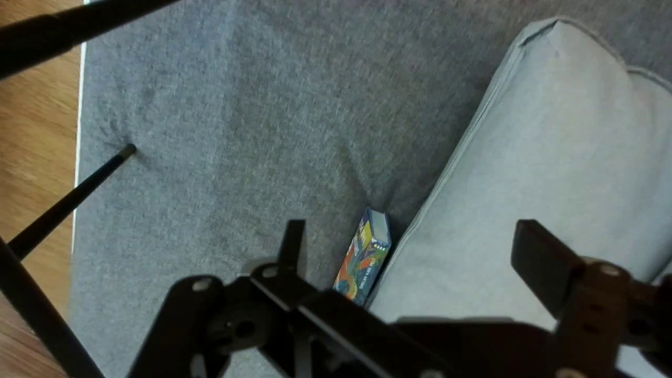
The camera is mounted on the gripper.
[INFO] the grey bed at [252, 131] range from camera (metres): 0.681
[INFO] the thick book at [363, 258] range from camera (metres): 0.611
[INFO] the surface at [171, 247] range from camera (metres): 0.827
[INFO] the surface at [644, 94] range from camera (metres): 0.399
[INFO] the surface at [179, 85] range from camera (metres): 0.677
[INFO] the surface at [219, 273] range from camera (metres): 0.815
